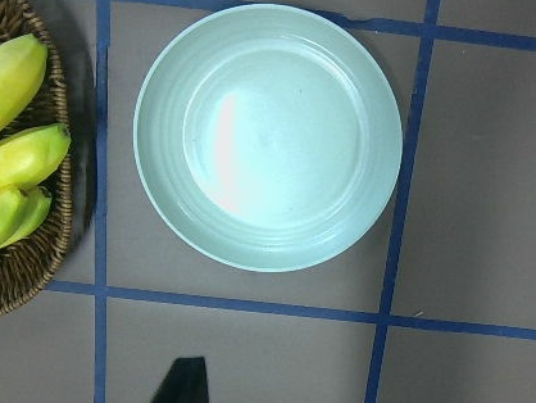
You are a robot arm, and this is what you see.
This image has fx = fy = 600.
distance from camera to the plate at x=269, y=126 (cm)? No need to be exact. 45 centimeters from the camera.
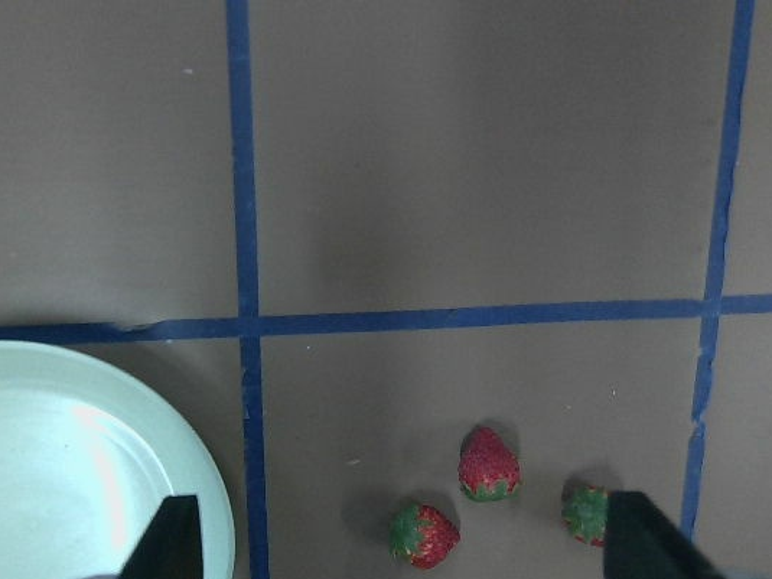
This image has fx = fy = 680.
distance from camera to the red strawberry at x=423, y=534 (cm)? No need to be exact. 31 centimeters from the camera.
